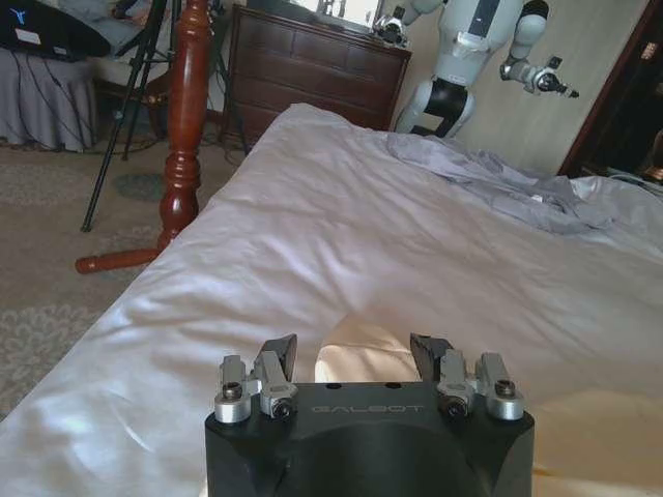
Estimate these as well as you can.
depth at the surface at 29,57: 1.92 meters
Distance (the surface at 120,220, the surface at 458,112): 1.52 meters
shallower of the surface at 609,363 and the surface at 282,174: the surface at 609,363
the surface at 467,207 or the surface at 120,220 farther away: the surface at 120,220
lens-to-surface at 521,113 distance: 3.24 meters
sensor-to-surface at 458,112 distance: 1.80 meters
estimated 3D distance, the surface at 282,174 to the surface at 521,113: 3.08 meters
